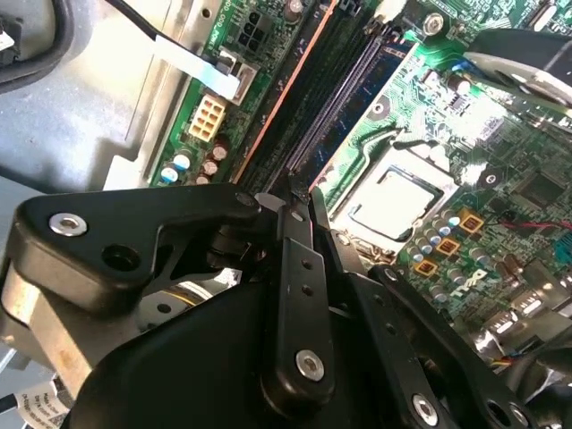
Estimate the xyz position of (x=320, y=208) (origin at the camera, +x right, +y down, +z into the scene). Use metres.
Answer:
(0.014, -0.002, 0.145)

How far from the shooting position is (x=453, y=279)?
22.3 cm

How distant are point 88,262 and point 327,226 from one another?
0.089 meters

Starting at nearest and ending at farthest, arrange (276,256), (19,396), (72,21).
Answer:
(276,256), (19,396), (72,21)

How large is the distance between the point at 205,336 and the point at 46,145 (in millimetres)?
178

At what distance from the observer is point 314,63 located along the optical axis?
151 mm

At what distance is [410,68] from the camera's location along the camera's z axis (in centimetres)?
15.5

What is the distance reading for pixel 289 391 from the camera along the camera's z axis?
0.057 meters

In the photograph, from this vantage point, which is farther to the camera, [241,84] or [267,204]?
[241,84]

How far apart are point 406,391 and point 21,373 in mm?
175

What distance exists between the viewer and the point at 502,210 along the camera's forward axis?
195 mm

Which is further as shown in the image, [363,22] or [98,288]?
[363,22]

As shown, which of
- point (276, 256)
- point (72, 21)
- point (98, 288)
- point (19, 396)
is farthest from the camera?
point (72, 21)

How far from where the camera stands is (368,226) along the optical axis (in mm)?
196

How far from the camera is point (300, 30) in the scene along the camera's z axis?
0.465 ft

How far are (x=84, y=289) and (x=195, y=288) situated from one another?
0.167 metres

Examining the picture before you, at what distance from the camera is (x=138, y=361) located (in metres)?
0.056

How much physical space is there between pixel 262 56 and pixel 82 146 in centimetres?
11.2

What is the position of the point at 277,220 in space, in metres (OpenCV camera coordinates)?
(-0.003, 0.002, 0.116)

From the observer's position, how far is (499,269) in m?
0.220

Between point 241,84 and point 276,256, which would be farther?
point 241,84

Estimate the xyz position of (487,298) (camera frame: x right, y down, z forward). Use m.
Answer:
(0.134, 0.056, 0.235)

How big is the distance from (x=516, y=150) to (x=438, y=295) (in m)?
0.097
